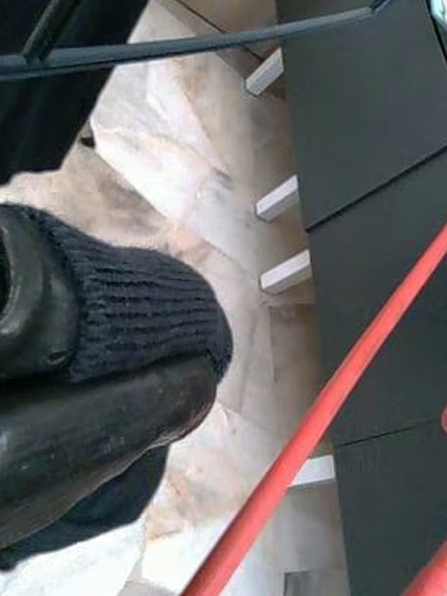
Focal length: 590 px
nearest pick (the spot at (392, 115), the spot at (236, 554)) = spot at (236, 554)
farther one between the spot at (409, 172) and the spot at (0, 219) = spot at (409, 172)
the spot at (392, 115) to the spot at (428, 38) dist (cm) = 14
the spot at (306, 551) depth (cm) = 102
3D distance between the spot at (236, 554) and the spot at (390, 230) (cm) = 85
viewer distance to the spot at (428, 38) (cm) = 94
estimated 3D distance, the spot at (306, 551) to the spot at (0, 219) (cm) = 107
